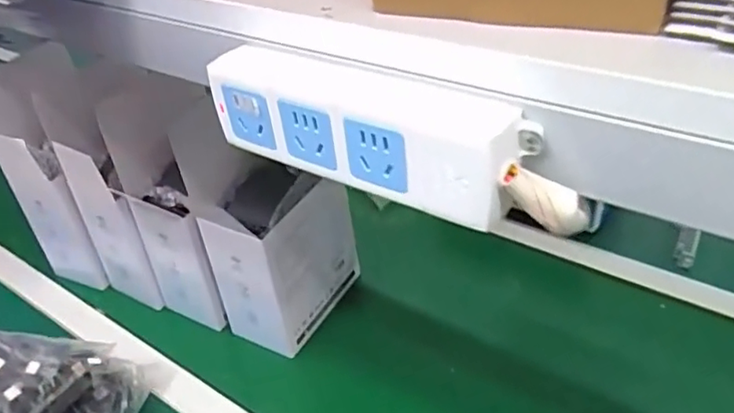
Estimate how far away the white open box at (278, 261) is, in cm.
74.9
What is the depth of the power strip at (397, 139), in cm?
30.3
